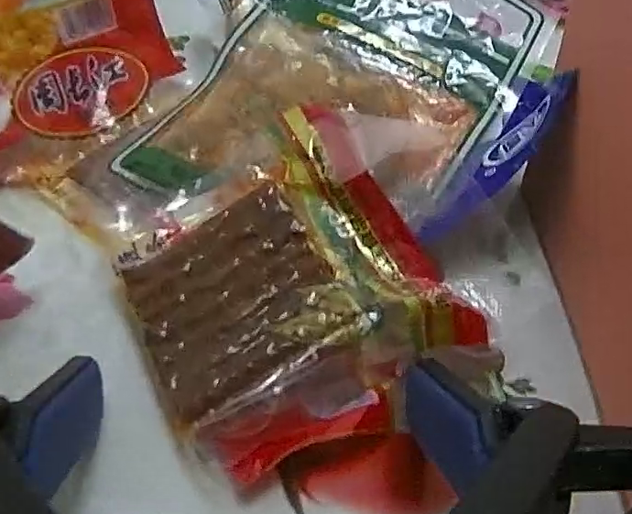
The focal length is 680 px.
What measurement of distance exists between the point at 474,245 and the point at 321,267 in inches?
2.75

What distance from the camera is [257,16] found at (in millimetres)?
253

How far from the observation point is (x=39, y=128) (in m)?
0.221

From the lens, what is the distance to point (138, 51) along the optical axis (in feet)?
0.837

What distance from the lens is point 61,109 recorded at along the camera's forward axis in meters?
0.228

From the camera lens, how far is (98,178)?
0.218 metres

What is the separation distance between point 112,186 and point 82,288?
0.133 ft

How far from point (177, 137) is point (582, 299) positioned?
138mm

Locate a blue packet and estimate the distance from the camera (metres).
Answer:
(519, 137), 0.209 metres

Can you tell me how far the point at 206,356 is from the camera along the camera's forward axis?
6.51 inches

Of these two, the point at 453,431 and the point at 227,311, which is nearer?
the point at 453,431

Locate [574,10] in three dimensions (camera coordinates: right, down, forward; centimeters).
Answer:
(8.4, -7.7, 19.6)

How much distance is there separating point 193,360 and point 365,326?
0.141 feet

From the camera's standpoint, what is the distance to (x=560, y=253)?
0.208m

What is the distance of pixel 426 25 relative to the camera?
24.5 centimetres

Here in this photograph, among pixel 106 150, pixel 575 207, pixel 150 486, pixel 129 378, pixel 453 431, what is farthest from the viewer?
pixel 106 150

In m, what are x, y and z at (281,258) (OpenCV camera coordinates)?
(-0.009, 0.000, 0.181)

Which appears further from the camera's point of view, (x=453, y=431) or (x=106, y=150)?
(x=106, y=150)
